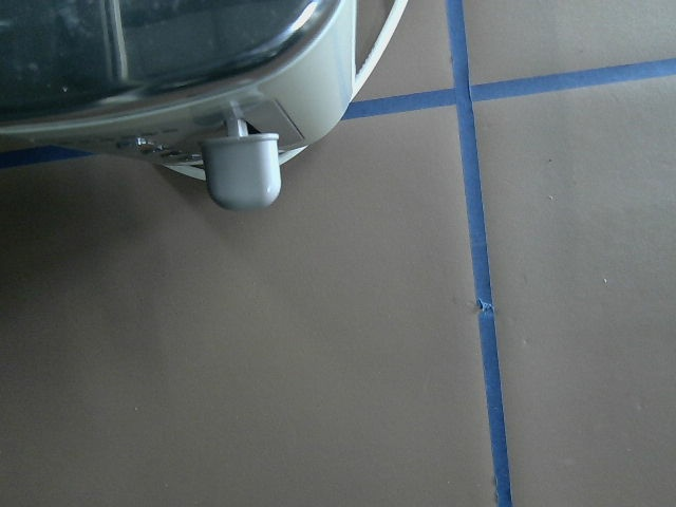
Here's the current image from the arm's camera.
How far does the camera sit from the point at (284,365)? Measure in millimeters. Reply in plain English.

From the lens, the point at (284,365) is about 325 millimetres away.

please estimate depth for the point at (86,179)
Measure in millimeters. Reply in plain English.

In camera coordinates, the point at (86,179) has a depth of 316 millimetres.

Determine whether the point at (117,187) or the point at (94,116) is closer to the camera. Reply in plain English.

In the depth comparison of the point at (117,187) and the point at (94,116), the closer one is the point at (94,116).

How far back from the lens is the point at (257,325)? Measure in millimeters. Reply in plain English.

The z-distance from the camera to the point at (257,325) is 323 millimetres.

